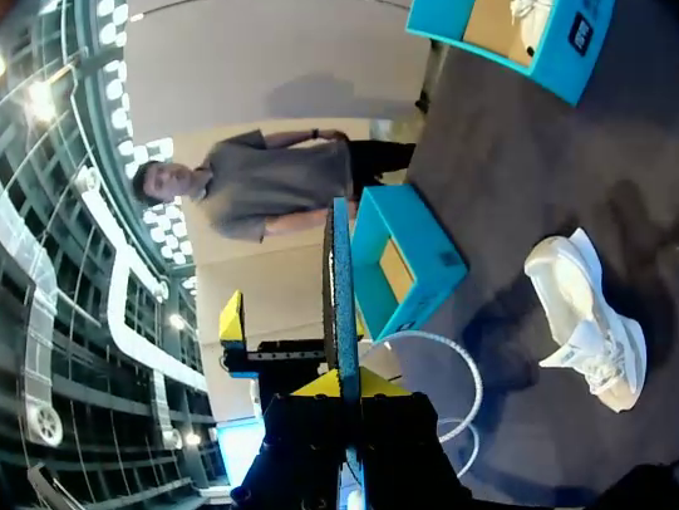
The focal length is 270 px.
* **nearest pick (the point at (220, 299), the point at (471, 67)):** the point at (471, 67)
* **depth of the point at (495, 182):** 42.3 cm
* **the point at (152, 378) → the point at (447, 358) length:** 564.8 cm
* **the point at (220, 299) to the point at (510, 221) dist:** 224.7 cm
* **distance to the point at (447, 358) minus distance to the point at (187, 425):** -371.7 cm
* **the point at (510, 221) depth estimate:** 40.7 cm
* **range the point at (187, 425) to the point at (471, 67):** 689.9 cm
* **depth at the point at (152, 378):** 390.0 cm
